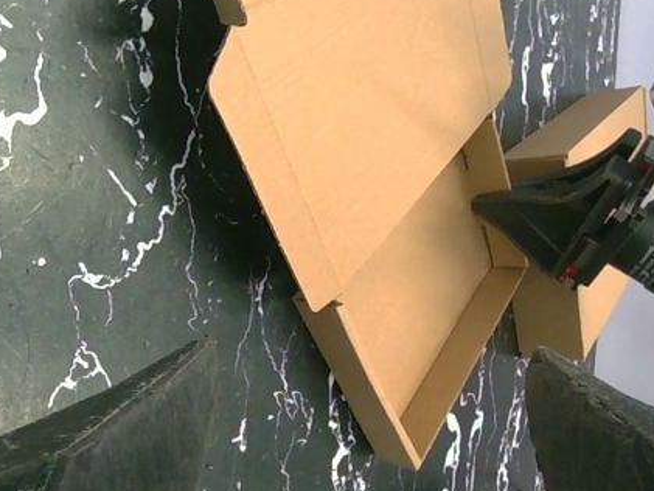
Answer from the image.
the box at (361, 76) distance along gripper axis: 17.5 cm
gripper lateral delta to the box at (361, 76): left 0.6 cm
